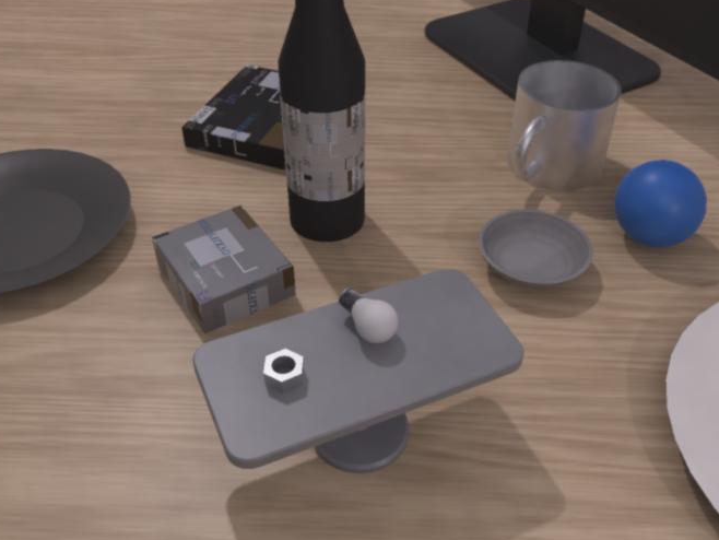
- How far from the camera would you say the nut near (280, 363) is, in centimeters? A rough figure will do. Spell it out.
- Forty-two centimetres.
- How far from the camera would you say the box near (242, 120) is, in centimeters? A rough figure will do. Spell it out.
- Seventy centimetres.
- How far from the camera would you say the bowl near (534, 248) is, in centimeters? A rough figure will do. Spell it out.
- Sixty centimetres.
